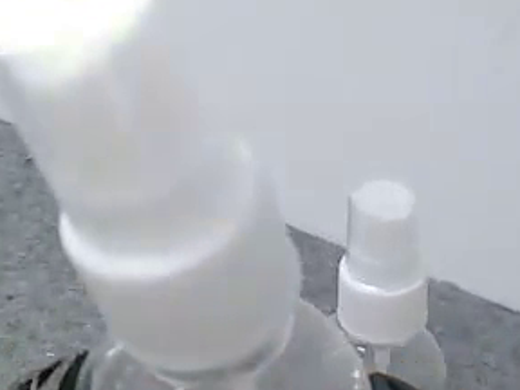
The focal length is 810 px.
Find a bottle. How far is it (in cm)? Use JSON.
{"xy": [381, 313], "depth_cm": 20.7}
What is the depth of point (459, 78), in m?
0.351
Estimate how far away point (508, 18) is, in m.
0.329
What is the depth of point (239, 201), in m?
0.078
